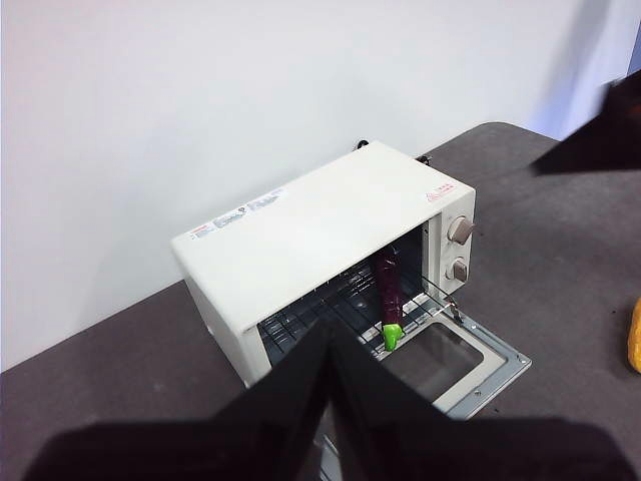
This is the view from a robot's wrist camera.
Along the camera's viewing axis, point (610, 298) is 69 centimeters out.
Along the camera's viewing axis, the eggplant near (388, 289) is 61 centimeters out.
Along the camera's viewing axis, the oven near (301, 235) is 57 centimeters out.
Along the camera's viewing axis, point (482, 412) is 58 centimeters out.
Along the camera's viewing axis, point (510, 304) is 71 centimeters out.
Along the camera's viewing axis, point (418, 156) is 109 centimeters out.
